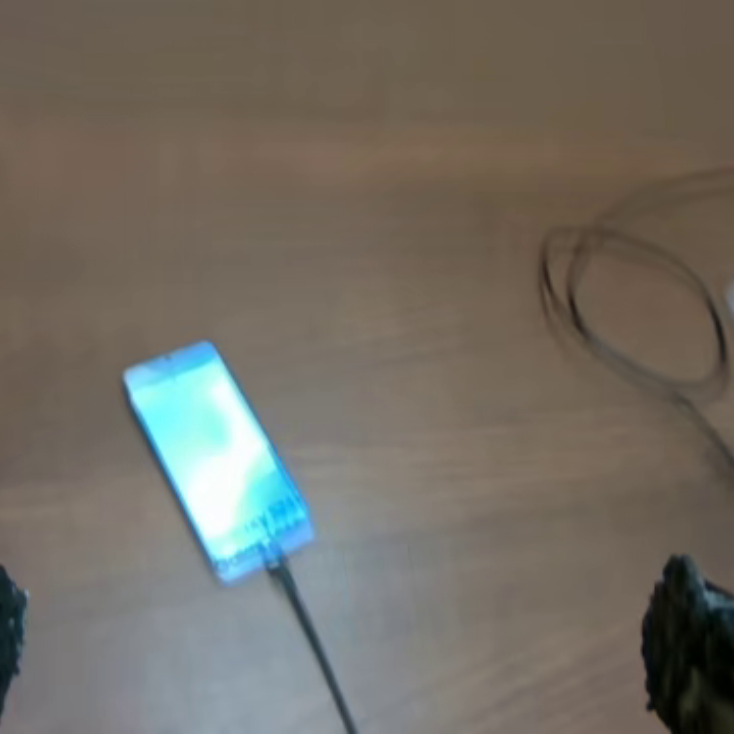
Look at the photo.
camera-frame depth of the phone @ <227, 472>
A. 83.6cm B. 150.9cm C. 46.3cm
C. 46.3cm
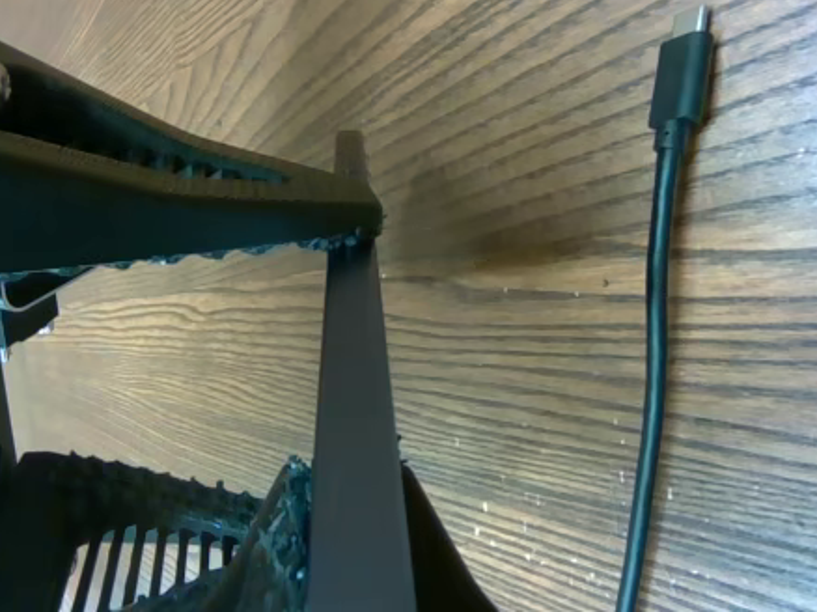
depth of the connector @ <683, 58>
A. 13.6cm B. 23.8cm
A. 13.6cm
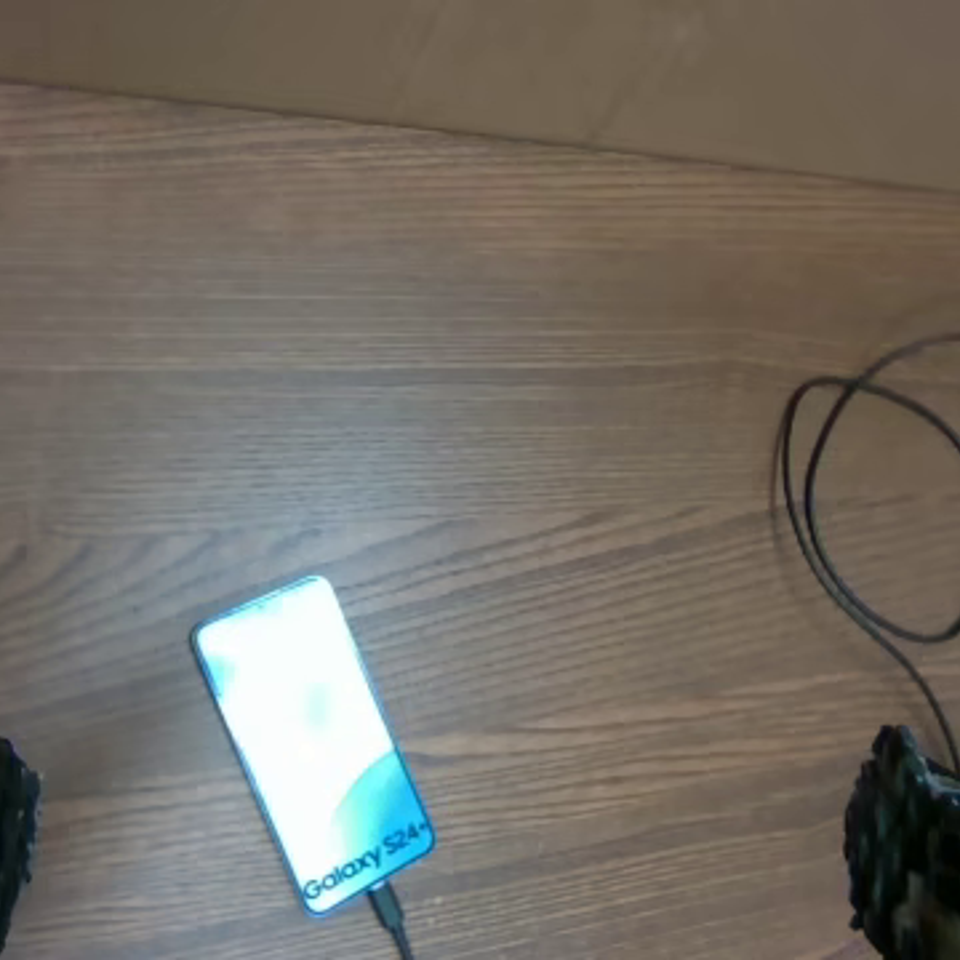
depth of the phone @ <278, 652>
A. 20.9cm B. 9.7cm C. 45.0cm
C. 45.0cm
